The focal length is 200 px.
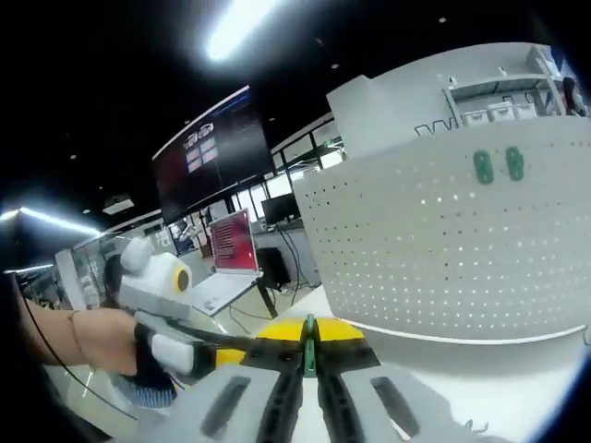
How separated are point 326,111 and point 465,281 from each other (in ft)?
12.643

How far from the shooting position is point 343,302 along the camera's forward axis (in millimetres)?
442

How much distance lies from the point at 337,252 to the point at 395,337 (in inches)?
9.28

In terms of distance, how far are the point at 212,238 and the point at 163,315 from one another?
827mm

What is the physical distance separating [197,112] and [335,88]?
2157mm

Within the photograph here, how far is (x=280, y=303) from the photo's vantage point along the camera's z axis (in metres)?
2.225

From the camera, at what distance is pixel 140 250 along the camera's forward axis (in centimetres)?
13.3

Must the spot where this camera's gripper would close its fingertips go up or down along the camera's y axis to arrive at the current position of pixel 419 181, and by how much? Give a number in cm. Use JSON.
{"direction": "up", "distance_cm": 12.1}

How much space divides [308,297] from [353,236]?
1.241 ft

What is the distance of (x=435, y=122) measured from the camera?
1.868 meters

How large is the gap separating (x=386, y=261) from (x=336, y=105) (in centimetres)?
301.9

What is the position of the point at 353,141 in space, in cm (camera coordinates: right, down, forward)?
(68.7, -126.8, 266.1)

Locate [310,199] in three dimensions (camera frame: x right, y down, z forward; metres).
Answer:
(0.008, -0.057, 0.410)

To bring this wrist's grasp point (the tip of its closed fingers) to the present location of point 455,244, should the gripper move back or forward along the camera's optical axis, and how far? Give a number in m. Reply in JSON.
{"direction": "forward", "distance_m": 0.099}

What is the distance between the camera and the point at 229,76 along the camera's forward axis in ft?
5.641

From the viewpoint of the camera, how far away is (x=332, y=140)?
3696 millimetres

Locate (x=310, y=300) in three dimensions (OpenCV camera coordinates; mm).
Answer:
(13, 251, 635)

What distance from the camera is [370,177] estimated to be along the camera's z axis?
298 millimetres

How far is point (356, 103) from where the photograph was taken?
2.411 m

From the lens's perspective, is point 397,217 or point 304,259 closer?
point 397,217

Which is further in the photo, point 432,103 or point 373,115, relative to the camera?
point 373,115

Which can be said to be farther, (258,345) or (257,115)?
(257,115)

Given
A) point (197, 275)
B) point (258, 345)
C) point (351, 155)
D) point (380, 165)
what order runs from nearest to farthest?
point (258, 345) < point (380, 165) < point (351, 155) < point (197, 275)

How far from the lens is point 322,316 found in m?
0.522

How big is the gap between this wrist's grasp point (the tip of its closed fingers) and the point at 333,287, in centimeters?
33.7

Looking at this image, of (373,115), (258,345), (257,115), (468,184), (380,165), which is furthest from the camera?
(373,115)

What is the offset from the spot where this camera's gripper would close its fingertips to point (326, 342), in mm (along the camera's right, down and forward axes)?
(-3, -5, -53)
